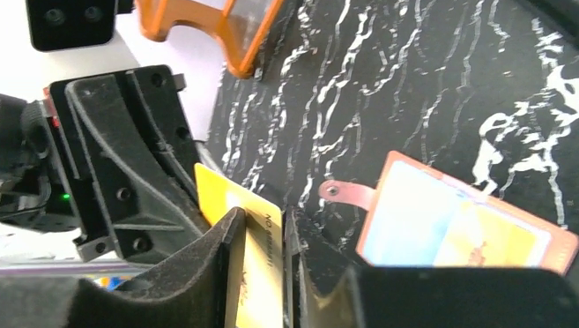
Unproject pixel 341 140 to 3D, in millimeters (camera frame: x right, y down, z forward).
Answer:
(56, -25, 413)

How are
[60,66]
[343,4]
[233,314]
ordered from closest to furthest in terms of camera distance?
[233,314] → [60,66] → [343,4]

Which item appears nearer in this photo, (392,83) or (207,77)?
(392,83)

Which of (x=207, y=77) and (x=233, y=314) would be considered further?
(x=207, y=77)

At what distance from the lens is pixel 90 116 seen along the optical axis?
0.589 feet

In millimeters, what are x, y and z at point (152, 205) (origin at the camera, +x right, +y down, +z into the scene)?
(-69, 21, 191)

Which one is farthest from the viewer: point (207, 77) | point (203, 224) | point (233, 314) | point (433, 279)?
point (207, 77)

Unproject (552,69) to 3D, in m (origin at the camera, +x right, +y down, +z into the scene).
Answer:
(0.166, -0.060, 0.243)

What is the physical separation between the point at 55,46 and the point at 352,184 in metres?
0.280

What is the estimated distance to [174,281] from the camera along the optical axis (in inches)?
2.93

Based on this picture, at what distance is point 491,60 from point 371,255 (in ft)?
0.607

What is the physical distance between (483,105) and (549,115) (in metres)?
0.047

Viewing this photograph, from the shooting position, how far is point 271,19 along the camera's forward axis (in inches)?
21.61

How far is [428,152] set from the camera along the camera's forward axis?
0.316 m

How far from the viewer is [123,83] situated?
0.657 ft

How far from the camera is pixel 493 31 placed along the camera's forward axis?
27.9 cm

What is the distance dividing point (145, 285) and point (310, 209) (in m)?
0.381

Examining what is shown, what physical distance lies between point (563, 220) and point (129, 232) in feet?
0.826

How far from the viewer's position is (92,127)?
17.9 cm

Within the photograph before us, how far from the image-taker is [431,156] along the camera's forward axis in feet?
1.028

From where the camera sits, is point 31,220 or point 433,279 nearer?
point 433,279

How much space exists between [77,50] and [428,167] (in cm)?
26.0

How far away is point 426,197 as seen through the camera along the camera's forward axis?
30.3cm
